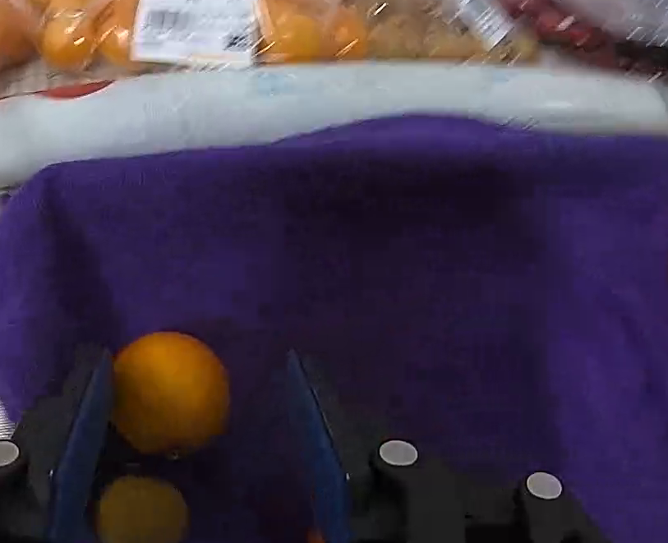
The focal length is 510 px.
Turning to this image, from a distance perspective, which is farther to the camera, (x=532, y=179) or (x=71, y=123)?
(x=532, y=179)

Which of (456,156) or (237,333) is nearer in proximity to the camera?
(237,333)

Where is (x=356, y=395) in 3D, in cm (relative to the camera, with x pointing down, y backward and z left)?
(3.9, -15.9, -0.8)

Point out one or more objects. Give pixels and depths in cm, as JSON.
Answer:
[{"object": "small yellowish fruit", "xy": [142, 518], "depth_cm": 10.8}]

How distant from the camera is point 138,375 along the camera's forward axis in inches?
4.62

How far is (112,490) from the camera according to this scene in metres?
0.11

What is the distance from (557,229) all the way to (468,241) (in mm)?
49

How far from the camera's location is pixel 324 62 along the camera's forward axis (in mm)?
218

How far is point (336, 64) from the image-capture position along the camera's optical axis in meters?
0.20

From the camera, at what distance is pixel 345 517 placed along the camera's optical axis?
0.244ft

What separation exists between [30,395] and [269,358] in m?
0.07

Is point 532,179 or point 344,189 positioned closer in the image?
point 344,189

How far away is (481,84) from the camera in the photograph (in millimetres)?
215

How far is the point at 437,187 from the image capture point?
190 mm

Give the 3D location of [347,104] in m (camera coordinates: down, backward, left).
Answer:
(-0.063, -0.188, -0.007)

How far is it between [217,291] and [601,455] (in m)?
0.16

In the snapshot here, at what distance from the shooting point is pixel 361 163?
0.565 feet

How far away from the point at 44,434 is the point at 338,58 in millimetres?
201
